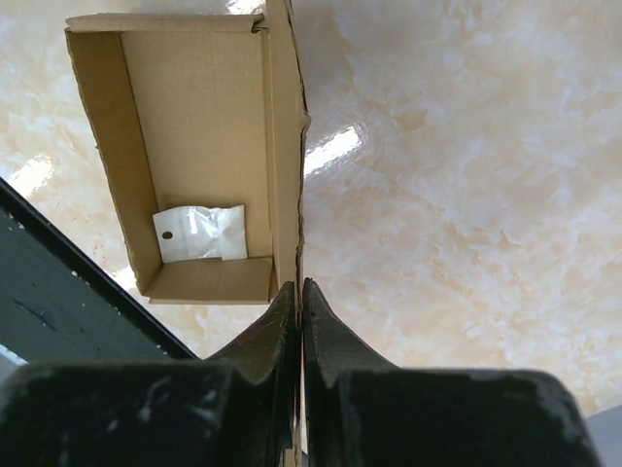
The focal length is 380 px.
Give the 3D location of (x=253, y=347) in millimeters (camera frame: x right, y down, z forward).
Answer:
(-13, 24, 84)

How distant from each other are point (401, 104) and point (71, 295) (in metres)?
0.316

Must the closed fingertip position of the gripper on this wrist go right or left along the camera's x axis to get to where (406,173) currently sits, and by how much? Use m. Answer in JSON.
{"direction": "right", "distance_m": 0.076}

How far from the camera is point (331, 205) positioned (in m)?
0.299

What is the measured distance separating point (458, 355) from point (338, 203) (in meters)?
0.214

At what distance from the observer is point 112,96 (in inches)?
8.88

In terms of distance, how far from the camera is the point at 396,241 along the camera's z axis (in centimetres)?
31.8

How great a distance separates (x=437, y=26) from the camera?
0.240 m

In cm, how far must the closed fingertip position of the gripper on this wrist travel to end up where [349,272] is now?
18.7

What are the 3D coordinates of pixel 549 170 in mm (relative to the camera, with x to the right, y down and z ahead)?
(184, -51, 290)

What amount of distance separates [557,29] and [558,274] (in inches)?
8.05

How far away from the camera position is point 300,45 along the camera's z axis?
9.56 inches

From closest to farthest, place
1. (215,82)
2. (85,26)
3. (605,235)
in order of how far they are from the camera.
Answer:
(85,26)
(215,82)
(605,235)

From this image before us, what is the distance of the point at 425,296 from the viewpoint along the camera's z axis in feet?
1.140

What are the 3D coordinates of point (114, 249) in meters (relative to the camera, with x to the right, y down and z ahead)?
(-0.163, 0.011, 0.313)

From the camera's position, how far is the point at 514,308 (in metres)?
0.358

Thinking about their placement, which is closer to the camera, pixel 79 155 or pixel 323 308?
pixel 323 308

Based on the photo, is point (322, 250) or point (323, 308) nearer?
point (323, 308)

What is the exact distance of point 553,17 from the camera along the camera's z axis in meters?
0.239

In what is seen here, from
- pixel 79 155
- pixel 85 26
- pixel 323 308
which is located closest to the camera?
pixel 323 308

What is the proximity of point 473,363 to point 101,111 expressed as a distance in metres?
0.396

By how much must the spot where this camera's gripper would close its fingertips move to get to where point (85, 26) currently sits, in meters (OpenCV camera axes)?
(-0.103, -0.119, 0.029)

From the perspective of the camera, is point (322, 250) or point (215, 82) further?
point (322, 250)

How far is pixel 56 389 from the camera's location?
3.2 cm

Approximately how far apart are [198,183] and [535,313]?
33.0cm

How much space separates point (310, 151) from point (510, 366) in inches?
12.33

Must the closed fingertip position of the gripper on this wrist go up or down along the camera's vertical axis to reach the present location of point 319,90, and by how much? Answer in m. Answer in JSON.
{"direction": "up", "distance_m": 0.119}
